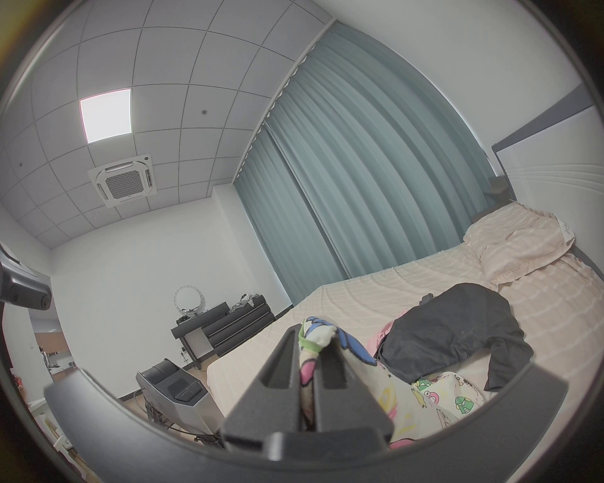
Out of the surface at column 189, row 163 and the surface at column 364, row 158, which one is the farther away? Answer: The surface at column 189, row 163
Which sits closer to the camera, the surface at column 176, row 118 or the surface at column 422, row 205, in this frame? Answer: The surface at column 422, row 205
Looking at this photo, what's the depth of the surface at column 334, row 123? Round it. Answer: 1.4 m
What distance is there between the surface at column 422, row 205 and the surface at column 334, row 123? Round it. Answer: 1.2 m
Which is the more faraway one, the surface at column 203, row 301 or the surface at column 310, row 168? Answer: The surface at column 203, row 301
